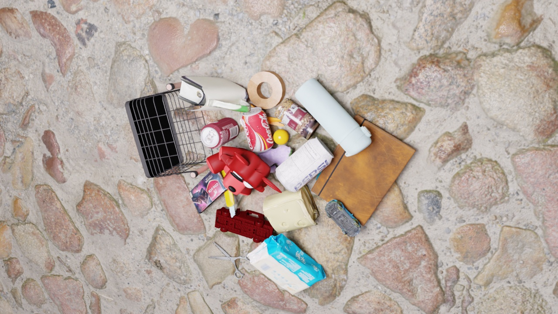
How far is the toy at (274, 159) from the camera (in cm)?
105.4
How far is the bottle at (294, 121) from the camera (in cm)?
99.3
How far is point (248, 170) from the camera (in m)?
0.948
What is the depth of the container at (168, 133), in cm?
105.7
